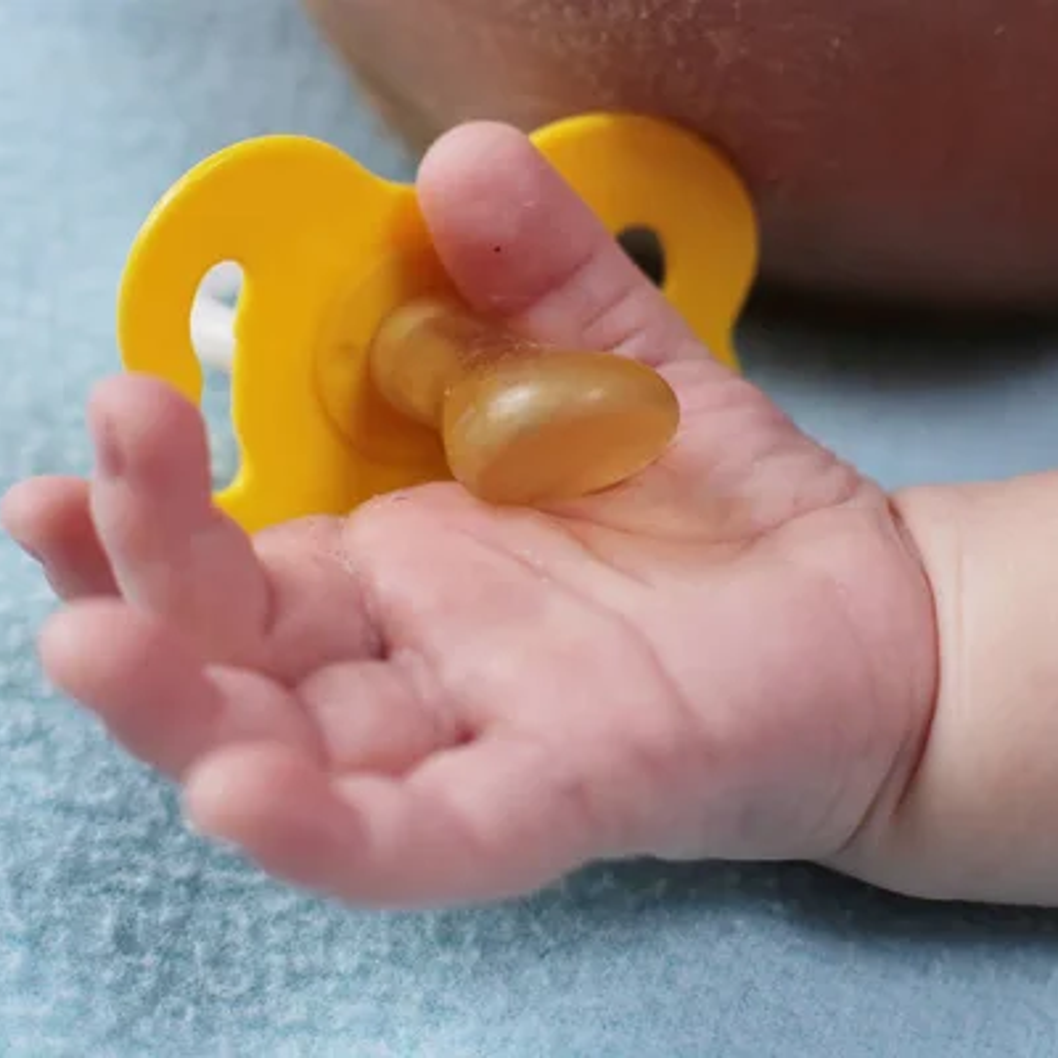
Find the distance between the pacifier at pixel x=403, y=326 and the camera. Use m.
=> 0.172 metres
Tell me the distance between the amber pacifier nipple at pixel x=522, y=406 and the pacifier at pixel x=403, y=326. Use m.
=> 0.017 metres
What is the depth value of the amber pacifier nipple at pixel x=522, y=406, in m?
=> 0.158 metres
